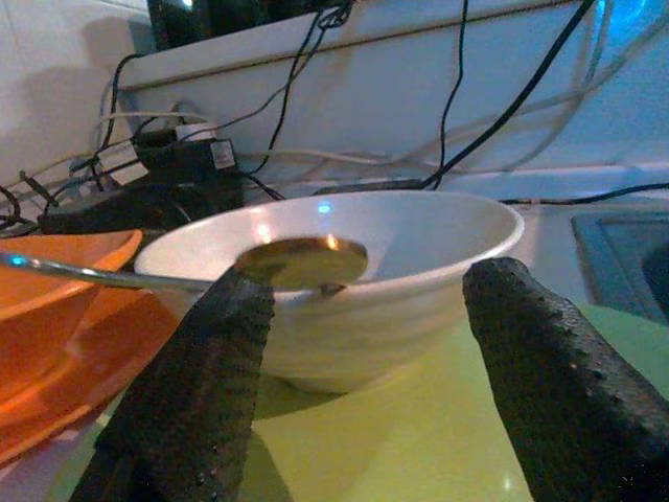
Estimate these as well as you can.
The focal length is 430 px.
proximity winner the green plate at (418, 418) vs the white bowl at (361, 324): the white bowl
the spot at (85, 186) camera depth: 611 mm
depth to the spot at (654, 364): 158 mm
